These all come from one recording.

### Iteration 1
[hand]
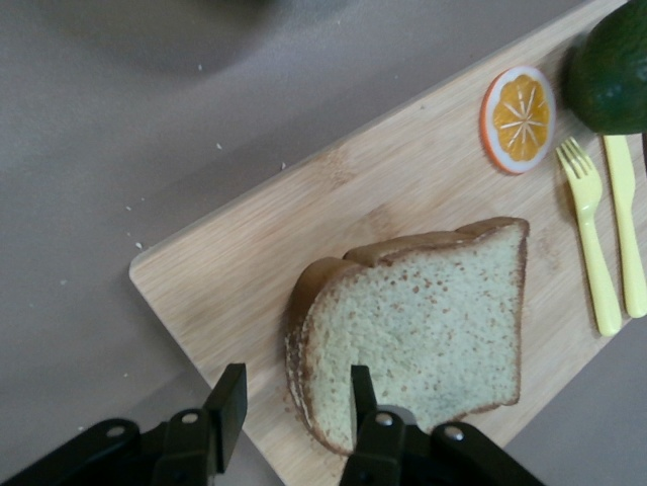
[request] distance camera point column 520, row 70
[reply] Around 8.4 inches.
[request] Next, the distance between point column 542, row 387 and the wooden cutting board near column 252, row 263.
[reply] About 9.2 inches apart.
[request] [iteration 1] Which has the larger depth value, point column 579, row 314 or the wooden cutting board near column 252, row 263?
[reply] Point column 579, row 314 is the farther one.

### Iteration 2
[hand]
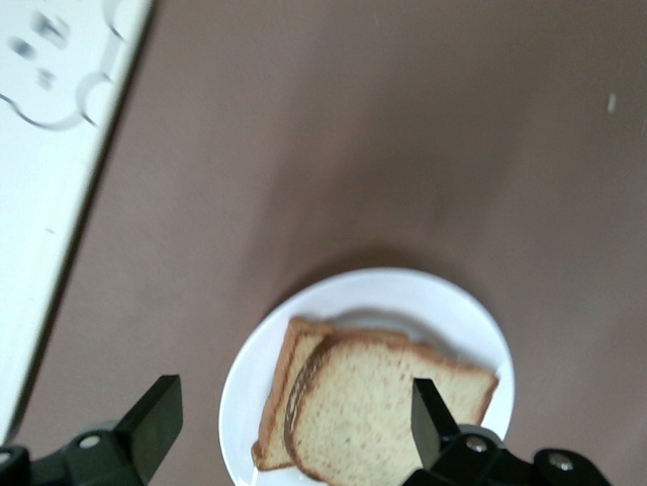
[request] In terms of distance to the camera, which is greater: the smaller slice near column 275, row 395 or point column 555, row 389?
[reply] The more distant is point column 555, row 389.
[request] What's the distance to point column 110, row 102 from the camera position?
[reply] Roughly 9.8 inches from the viewpoint.
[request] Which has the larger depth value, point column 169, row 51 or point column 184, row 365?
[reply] Point column 184, row 365 is the more distant one.

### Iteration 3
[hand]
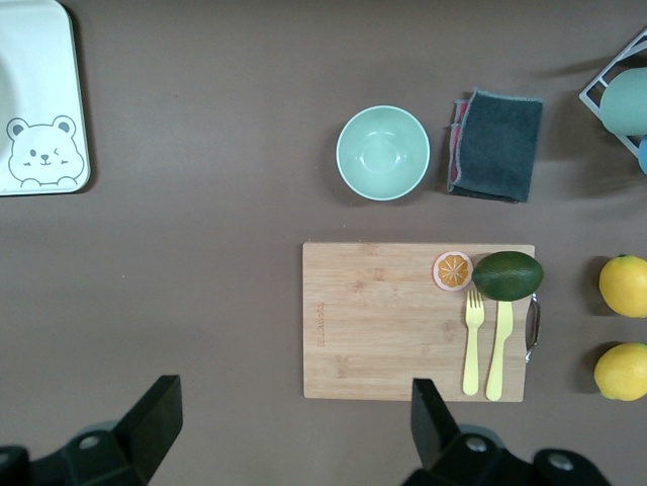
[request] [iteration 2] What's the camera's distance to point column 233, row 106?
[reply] Approximately 10.4 inches.
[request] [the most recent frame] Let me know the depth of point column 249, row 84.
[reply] Its depth is about 21.7 inches.
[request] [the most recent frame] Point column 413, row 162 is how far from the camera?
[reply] 20.5 inches, roughly.
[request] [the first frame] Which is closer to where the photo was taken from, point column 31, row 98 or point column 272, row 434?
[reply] Point column 31, row 98, I think.
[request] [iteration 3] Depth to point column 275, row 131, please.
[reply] 22.0 inches.
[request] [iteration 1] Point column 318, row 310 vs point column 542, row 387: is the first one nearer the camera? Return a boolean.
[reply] true
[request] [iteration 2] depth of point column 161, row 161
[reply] Roughly 10.4 inches from the viewpoint.
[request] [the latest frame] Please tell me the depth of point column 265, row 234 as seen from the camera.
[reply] It's roughly 22.8 inches from the lens.
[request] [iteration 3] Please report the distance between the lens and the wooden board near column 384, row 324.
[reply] Looks like 22.5 inches.
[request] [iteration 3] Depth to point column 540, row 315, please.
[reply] Point column 540, row 315 sits about 22.5 inches away.
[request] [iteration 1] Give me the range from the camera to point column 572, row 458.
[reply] The camera is 13.0 inches from point column 572, row 458.
